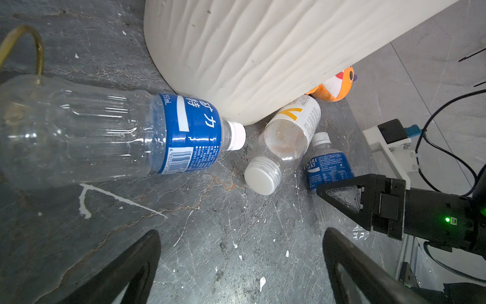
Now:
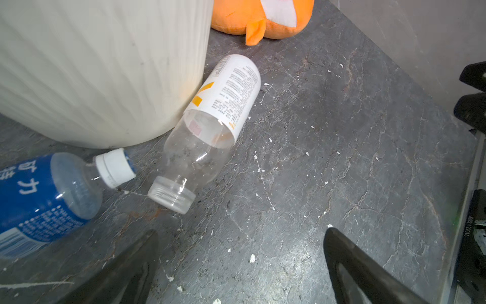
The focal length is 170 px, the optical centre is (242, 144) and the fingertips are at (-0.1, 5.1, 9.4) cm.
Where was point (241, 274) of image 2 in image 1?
[279, 263]
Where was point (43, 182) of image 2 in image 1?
[217, 123]
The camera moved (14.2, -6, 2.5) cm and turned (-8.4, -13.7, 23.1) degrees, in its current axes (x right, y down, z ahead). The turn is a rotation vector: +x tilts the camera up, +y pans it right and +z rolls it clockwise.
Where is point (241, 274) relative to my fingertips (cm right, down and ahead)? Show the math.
Same point in image 1: (279, 263)
Lens distortion: small
Corrected for the turn = (279, 263) rotated by (8.4, 13.7, -23.1) degrees = (361, 209)
Shift in x = 361 - 241 = 120 px
Pixels from centre = 361 - 242 = 119 px
Depth = (focal length × move right - pixels from centre × move ahead) / shift = (170 × 14.2 - 119 × 2.5) / 120 = (2414 - 297.5) / 120 = 2116.5 / 120 = 17.6 cm
Right of the camera ≈ -0.2 cm
Down from the camera ≈ 12.6 cm
Offset = (right, down, depth) - fingertips = (-0.2, 12.6, 17.6) - (-0.1, 5.1, 9.4) = (-0.1, 7.5, 8.2) cm
Would the fingertips close on that exact spot? no
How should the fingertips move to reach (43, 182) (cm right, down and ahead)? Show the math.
Same point in image 1: (217, 123)
Lens distortion: small
Corrected for the turn = (217, 123) rotated by (8.4, 13.7, -23.1) degrees = (245, 102)
Shift in x = 245 - 43 = 202 px
Pixels from centre = 245 - 242 = 3 px
Depth = (focal length × move right - pixels from centre × move ahead) / shift = (170 × 14.2 - 3 × 2.5) / 202 = (2414 - 7.5) / 202 = 2406.5 / 202 = 11.9 cm
Right of the camera ≈ -14.0 cm
Down from the camera ≈ 2.5 cm
Offset = (right, down, depth) - fingertips = (-14.0, 2.5, 11.9) - (-0.1, 5.1, 9.4) = (-13.9, -2.6, 2.5) cm
Would the fingertips close on that exact spot? no
